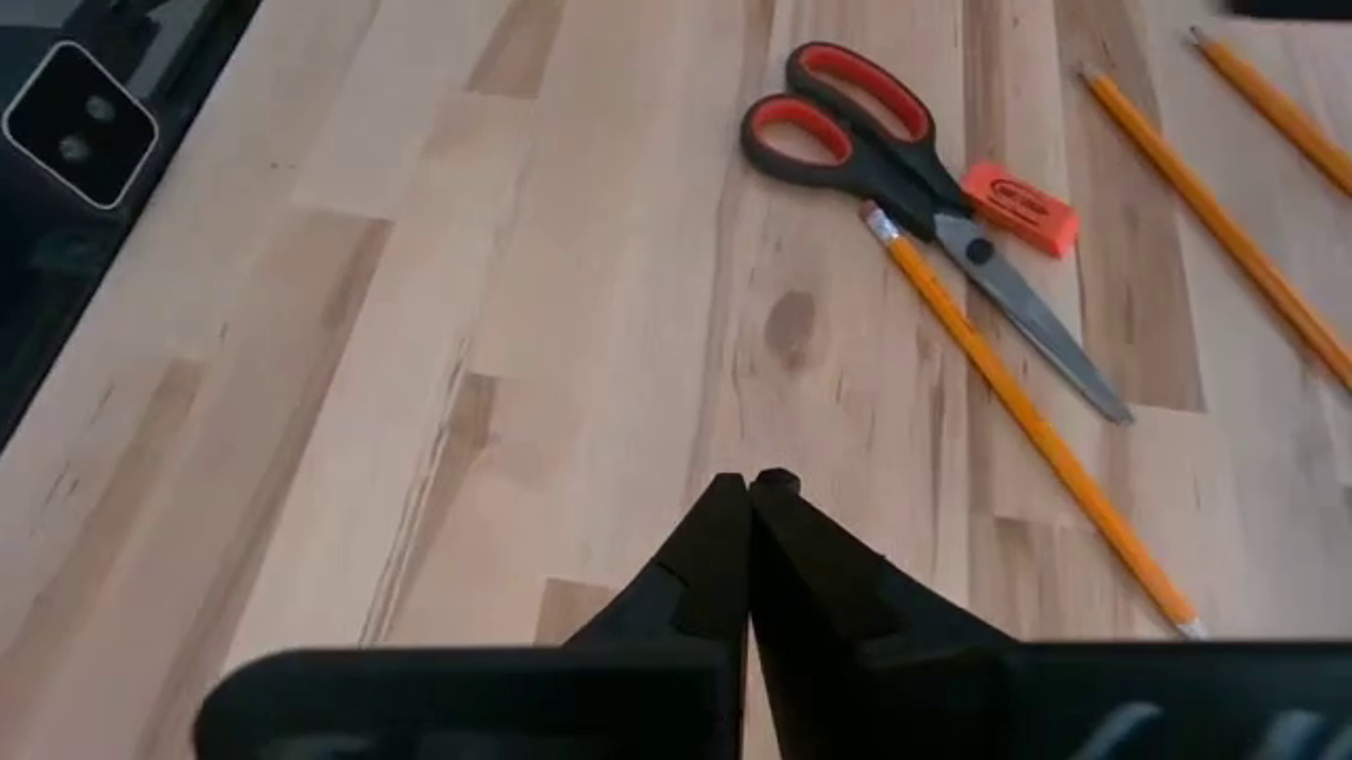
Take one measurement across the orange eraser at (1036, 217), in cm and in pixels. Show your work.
Actual size ≈ 4.8 cm
Opposite edges: (964, 177), (1075, 239)
Apparent size = √((1075 − 964)² + (239 − 177)²) = 127 px
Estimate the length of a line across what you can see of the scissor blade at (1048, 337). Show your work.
Actual size ≈ 9.8 cm
Opposite edges: (942, 216), (1124, 424)
Apparent size = √((1124 − 942)² + (424 − 216)²) = 276 px
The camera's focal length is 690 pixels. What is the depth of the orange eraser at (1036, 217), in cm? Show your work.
Depth = focal length × actual size ÷ apparent size = 690 × 4.8 ÷ 127 = 26.1 cm
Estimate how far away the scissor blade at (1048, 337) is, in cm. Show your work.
Depth = focal length × actual size ÷ apparent size = 690 × 9.8 ÷ 276 = 24.5 cm
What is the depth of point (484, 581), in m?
0.210
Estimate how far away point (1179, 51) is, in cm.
31.1
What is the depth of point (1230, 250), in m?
0.266
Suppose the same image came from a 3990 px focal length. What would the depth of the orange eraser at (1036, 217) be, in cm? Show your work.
Depth = focal length × actual size ÷ apparent size = 3990 × 4.8 ÷ 127 = 150.8 cm
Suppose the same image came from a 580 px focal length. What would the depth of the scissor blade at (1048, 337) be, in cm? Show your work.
Depth = focal length × actual size ÷ apparent size = 580 × 9.8 ÷ 276 = 20.6 cm
